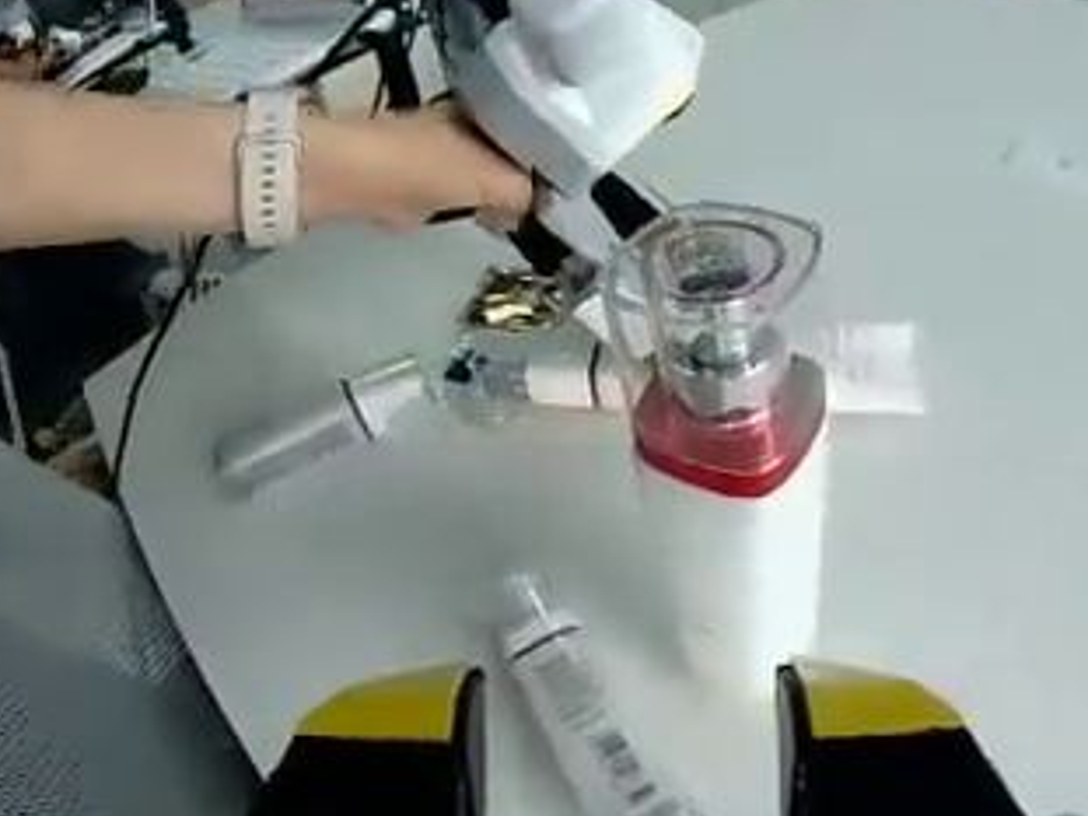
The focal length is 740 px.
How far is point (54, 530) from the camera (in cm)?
28.0
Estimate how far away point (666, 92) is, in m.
0.24
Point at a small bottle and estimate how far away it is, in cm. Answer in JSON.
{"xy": [725, 404], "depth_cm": 14.7}
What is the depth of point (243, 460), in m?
0.32
